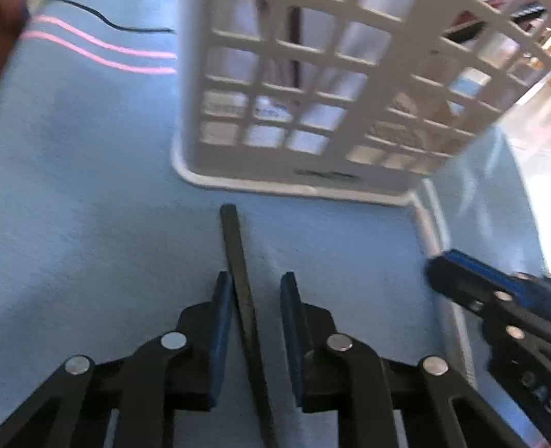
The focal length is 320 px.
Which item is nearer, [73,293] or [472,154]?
[73,293]

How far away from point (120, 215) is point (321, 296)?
0.288ft

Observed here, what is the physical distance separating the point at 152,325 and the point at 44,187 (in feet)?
0.246

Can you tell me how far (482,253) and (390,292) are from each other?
0.253 ft

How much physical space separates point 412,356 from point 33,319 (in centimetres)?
15.8

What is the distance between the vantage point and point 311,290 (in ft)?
0.415

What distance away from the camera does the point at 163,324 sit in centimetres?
10.5

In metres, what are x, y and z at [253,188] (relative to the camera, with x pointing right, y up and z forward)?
(-0.009, 0.015, 0.135)

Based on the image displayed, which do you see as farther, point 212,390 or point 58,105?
point 58,105

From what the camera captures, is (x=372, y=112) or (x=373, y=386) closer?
(x=373, y=386)

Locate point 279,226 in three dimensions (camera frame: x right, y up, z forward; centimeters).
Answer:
(0.2, -0.1, 13.4)

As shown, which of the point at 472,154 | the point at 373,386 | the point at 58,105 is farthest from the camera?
the point at 472,154

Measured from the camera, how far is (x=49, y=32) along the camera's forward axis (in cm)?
13.7

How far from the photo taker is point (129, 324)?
10.1 cm

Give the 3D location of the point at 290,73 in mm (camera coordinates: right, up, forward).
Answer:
(5, 42, 81)

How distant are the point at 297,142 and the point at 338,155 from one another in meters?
0.017

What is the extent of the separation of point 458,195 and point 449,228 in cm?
2.8

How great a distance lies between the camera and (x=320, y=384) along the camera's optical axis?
0.209ft

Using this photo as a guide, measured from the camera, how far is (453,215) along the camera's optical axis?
163 mm

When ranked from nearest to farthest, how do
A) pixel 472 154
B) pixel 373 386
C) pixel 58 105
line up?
pixel 373 386 < pixel 58 105 < pixel 472 154

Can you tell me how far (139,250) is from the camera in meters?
0.113

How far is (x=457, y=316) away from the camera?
14.0 centimetres

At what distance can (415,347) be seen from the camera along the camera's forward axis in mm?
127
